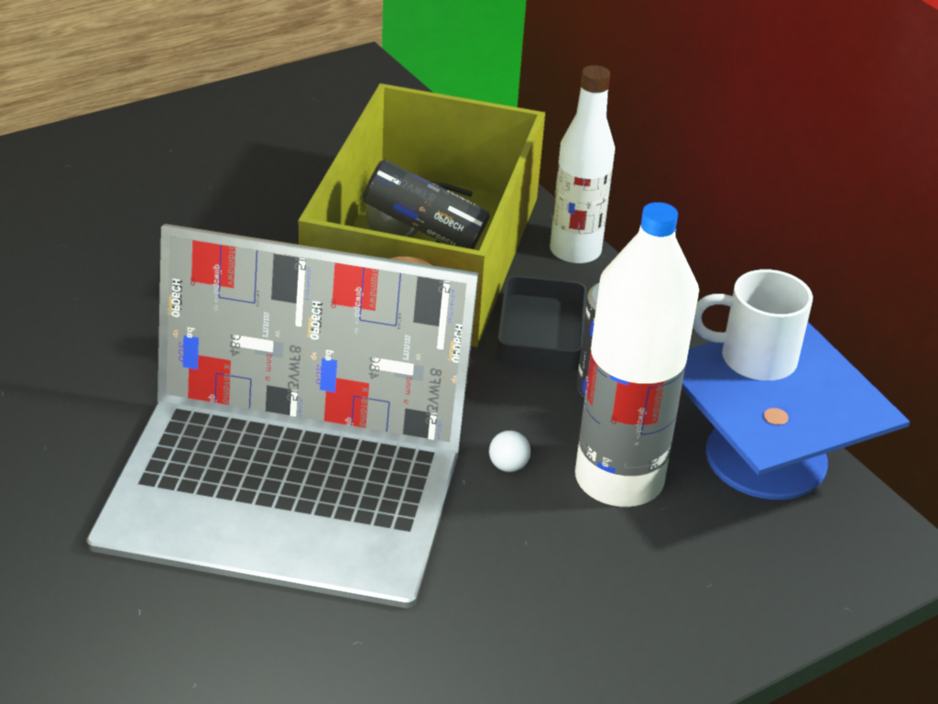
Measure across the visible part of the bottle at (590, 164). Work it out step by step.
Actual size ≈ 5.9 cm
Edges: (558, 160), (611, 167)
Size in pixels = √((611 − 558)² + (167 − 160)²) = 53 px
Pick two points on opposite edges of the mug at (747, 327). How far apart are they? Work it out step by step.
Actual size ≈ 10.2 cm
Edges: (737, 372), (761, 270)
Size in pixels = √((761 − 737)² + (372 − 270)²) = 105 px
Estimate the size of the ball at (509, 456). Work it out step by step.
Actual size ≈ 3.9 cm
Edges: (509, 431), (509, 471)
Size in pixels = 471 − 431 = 40 px
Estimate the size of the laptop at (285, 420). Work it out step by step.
Actual size ≈ 31.6 cm
Edges: (257, 580), (317, 247)
Size in pixels = √((317 − 257)² + (580 − 247)²) = 338 px
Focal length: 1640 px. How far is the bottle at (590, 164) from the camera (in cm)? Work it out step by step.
Distance from the camera = focal length × actual size / size in pixels = 1640 × 5.9 / 53 = 182.6 cm
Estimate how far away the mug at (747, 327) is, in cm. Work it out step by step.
Distance from the camera = focal length × actual size / size in pixels = 1640 × 10.2 / 105 = 159.3 cm
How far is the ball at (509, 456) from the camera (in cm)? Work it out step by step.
Distance from the camera = focal length × actual size / size in pixels = 1640 × 3.9 / 40 = 159.9 cm
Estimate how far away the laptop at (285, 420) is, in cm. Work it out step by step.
Distance from the camera = focal length × actual size / size in pixels = 1640 × 31.6 / 338 = 153.3 cm
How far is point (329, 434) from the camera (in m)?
1.618
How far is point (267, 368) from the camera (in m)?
1.606
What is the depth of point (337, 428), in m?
1.621
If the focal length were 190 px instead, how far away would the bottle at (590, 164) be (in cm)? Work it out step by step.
Distance from the camera = focal length × actual size / size in pixels = 190 × 5.9 / 53 = 21.2 cm
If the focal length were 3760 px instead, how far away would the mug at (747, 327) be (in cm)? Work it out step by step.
Distance from the camera = focal length × actual size / size in pixels = 3760 × 10.2 / 105 = 365.3 cm
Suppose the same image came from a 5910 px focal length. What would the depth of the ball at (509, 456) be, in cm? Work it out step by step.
Distance from the camera = focal length × actual size / size in pixels = 5910 × 3.9 / 40 = 576.2 cm
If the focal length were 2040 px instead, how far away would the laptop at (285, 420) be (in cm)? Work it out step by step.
Distance from the camera = focal length × actual size / size in pixels = 2040 × 31.6 / 338 = 190.7 cm
